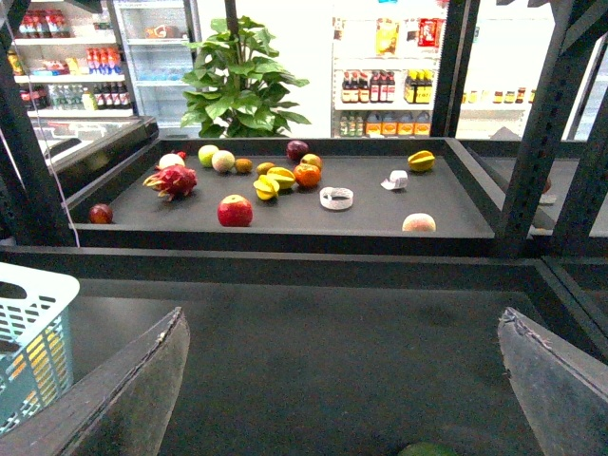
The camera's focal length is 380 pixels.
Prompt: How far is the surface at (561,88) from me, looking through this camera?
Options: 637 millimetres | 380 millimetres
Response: 637 millimetres

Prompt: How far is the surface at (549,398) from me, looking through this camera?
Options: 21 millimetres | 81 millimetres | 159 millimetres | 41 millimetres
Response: 81 millimetres

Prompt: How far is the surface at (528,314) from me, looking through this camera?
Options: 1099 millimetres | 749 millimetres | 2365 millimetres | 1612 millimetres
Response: 749 millimetres

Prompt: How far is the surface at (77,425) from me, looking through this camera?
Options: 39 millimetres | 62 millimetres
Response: 62 millimetres

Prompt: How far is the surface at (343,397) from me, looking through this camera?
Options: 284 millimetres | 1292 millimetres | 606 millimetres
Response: 606 millimetres

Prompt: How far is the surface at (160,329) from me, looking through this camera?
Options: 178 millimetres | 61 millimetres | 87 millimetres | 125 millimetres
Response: 87 millimetres

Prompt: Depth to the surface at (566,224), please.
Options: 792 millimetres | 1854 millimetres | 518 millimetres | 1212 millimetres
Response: 792 millimetres

